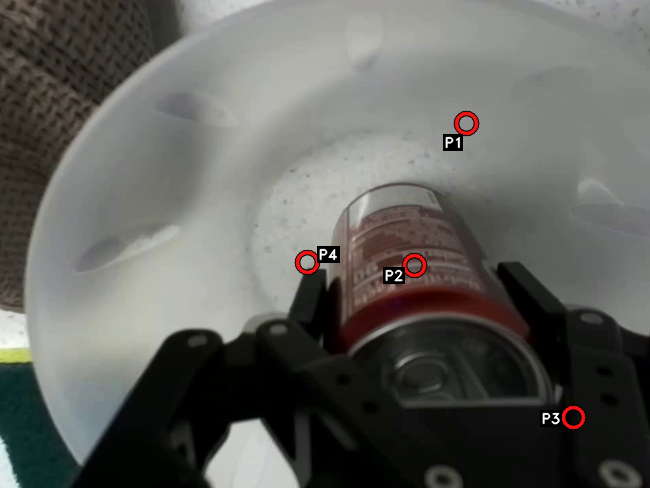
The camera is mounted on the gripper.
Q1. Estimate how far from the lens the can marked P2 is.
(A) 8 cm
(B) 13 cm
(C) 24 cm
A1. B

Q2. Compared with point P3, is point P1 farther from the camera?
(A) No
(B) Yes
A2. B

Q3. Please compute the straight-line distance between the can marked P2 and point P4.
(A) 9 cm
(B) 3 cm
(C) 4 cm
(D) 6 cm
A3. A

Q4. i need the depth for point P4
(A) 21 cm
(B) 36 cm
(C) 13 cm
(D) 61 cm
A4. A

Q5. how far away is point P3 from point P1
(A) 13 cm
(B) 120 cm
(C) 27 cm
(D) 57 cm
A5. A

